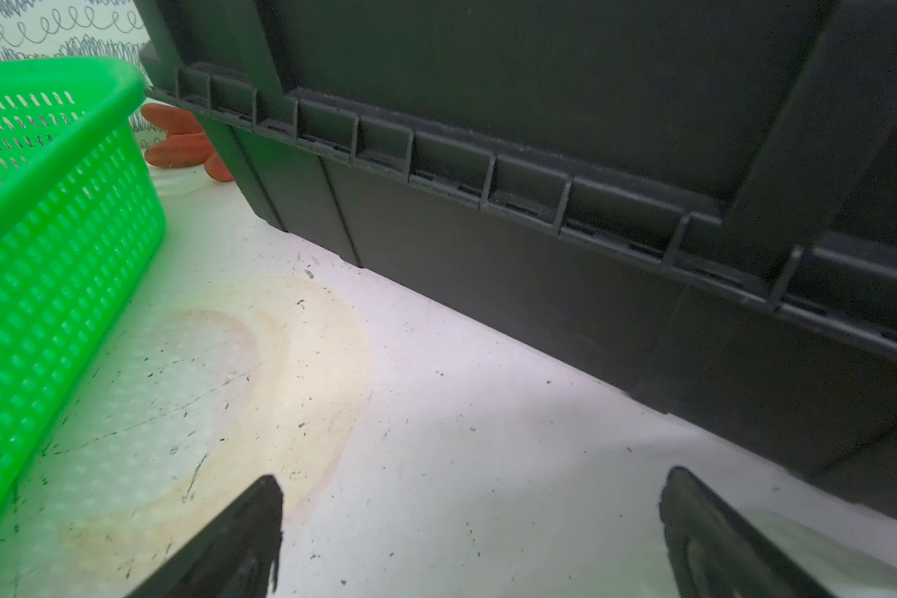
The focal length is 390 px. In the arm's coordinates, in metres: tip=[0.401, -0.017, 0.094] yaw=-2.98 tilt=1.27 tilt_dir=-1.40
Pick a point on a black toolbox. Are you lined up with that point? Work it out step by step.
Black toolbox: pixel (578, 109)
Going straight down, the gripper lands at: (477, 573)
Gap right in the picture ≈ 0.034 m
Gap up in the picture ≈ 0.077 m
Picture right, in the arm's axes = (cos(yaw), sin(yaw)) = (cos(-2.98), sin(-2.98)) = (-0.987, -0.161)
Picture up, in the arm's axes = (-sin(yaw), cos(yaw)) = (0.161, -0.987)
Move = gap right · picture right + gap up · picture up = 0.034 · (-0.987, -0.161) + 0.077 · (0.161, -0.987) = (-0.021, -0.081) m
Goal = tip + move = (0.401, -0.017) + (-0.021, -0.081) = (0.380, -0.098) m
Distance to move = √((-0.021)² + (-0.081)²) = 0.084 m
Lined up (within 0.02 m)? 0.084 ≥ 0.02, so no
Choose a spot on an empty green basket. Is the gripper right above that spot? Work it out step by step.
Empty green basket: pixel (3, 291)
Going straight down, the gripper lands at: (477, 573)
Gap right in the picture ≈ -0.193 m
Gap up in the picture ≈ 0.076 m
Picture right, in the arm's axes = (cos(yaw), sin(yaw)) = (cos(-2.98), sin(-2.98)) = (-0.987, -0.161)
Picture up, in the arm's axes = (-sin(yaw), cos(yaw)) = (0.161, -0.987)
Move = gap right · picture right + gap up · picture up = -0.193 · (-0.987, -0.161) + 0.076 · (0.161, -0.987) = (0.203, -0.044) m
Goal = tip + move = (0.401, -0.017) + (0.203, -0.044) = (0.604, -0.061) m
Distance to move = √(0.203² + (-0.044)²) = 0.208 m
Lined up (within 0.02 m)? 0.208 ≥ 0.02, so no
